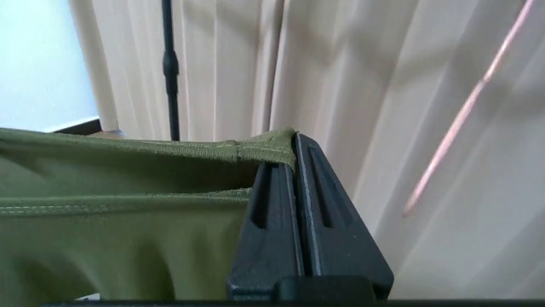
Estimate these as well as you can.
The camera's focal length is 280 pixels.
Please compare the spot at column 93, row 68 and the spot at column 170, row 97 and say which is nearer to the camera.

The spot at column 170, row 97

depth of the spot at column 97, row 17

96.2 centimeters

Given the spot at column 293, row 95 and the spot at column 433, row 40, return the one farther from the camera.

The spot at column 293, row 95

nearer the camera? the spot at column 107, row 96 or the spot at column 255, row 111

The spot at column 255, row 111

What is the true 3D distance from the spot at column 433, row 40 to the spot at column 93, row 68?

122.8 centimeters

